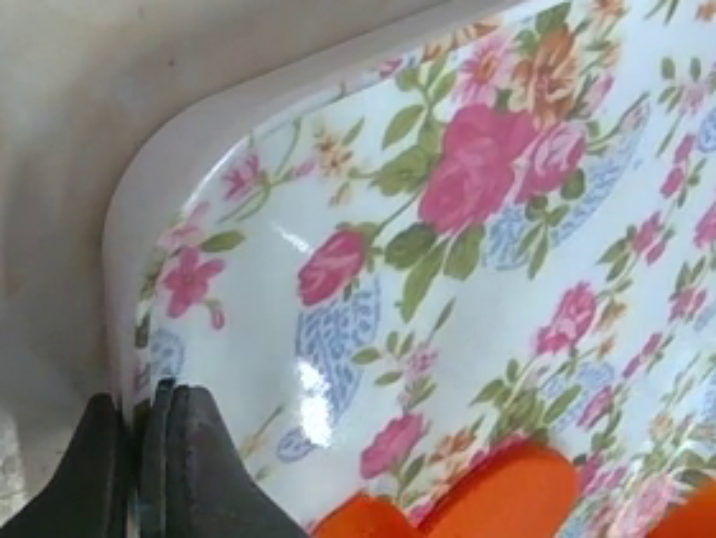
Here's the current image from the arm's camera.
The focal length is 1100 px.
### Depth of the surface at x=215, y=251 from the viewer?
14.8 centimeters

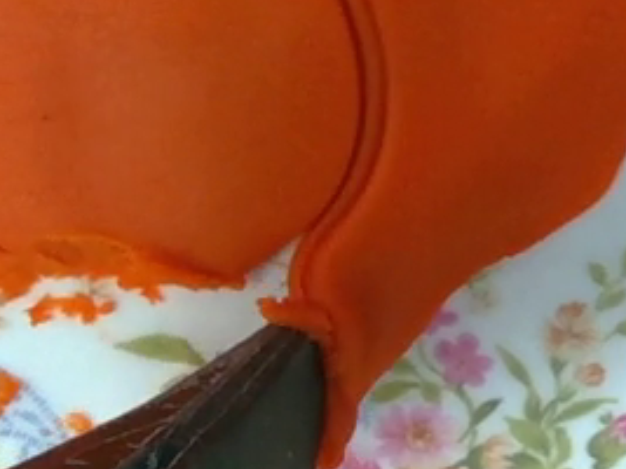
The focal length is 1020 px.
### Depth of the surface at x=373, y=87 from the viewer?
14.5 centimeters

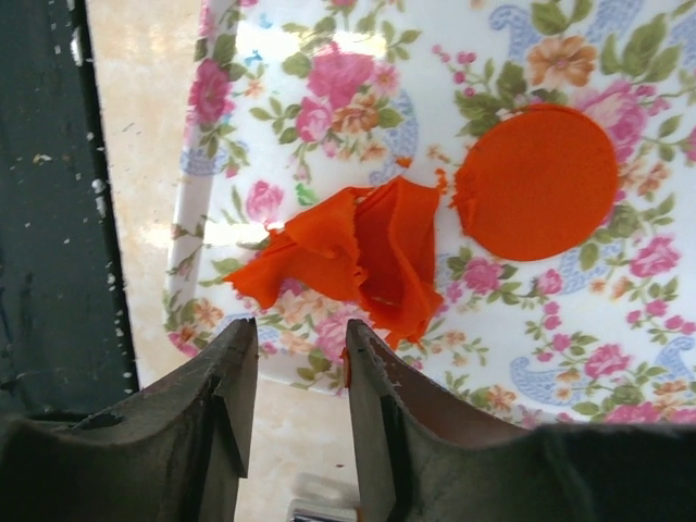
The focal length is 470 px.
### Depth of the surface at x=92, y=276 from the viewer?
22.2 centimeters

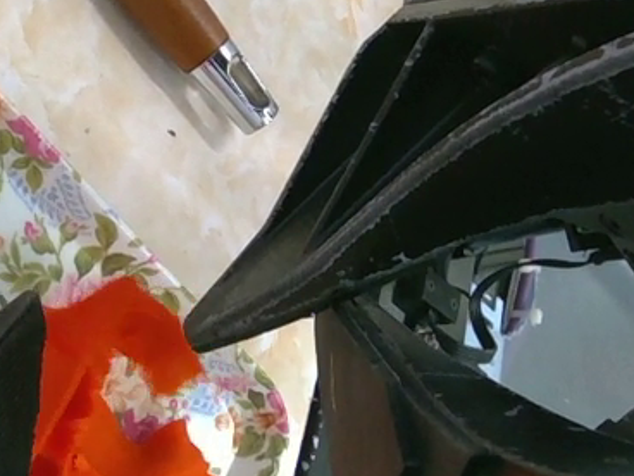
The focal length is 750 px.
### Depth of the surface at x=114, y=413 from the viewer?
24.2 centimeters

